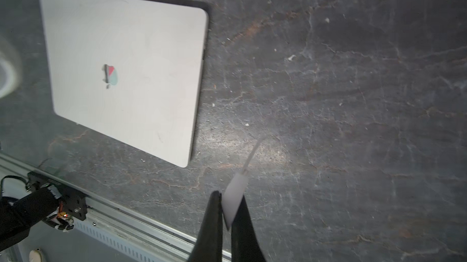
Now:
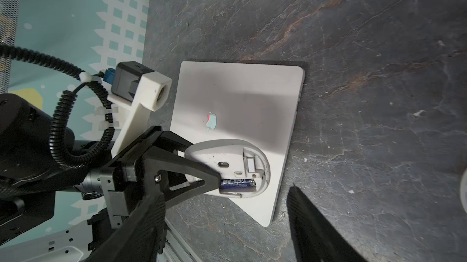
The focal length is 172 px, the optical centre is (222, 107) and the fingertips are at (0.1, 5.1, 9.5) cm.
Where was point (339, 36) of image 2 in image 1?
out of view
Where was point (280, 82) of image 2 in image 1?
[184, 27]
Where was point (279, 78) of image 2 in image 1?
[183, 21]
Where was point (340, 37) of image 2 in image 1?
out of view
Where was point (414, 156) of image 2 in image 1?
[286, 92]
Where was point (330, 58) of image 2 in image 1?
[231, 1]
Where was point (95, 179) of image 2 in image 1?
out of view
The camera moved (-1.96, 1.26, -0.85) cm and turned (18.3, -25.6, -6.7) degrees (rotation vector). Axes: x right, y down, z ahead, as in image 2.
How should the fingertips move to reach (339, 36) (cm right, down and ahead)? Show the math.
Match in image 1: out of view, so can't triangulate
Estimated depth ≈ 20.7 cm
Right of the camera ≈ 14.1 cm
Down from the camera ≈ -8.1 cm
From the fingertips = (right, down, depth) − fingertips = (14.1, -8.1, 20.7) − (0.1, 5.1, 9.5) = (14.0, -13.2, 11.2) cm
If I closed now, would that point be between the fingertips? no
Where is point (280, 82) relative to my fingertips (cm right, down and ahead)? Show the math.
Match in image 1: (184, 27)
Lens distortion: small
Corrected for the turn = (184, 27) rotated by (-18.3, 25.6, 6.7) degrees = (268, 88)
Disparity in x = 268 − 280 = -12 px
Pixels from centre = 268 − 222 = 46 px
Depth = (focal length × move right − pixels from centre × move ahead) / disparity = (172 × (-1.96) − 46 × (-0.85)) / (-12) = (-337.12 − (-39.1)) / (-12) = -298.02 / (-12) = 24.8 cm
Right of the camera ≈ 8.4 cm
Down from the camera ≈ -3.4 cm
From the fingertips = (right, down, depth) − fingertips = (8.4, -3.4, 24.8) − (0.1, 5.1, 9.5) = (8.3, -8.5, 15.3) cm
If I closed now, would that point be between the fingertips? no
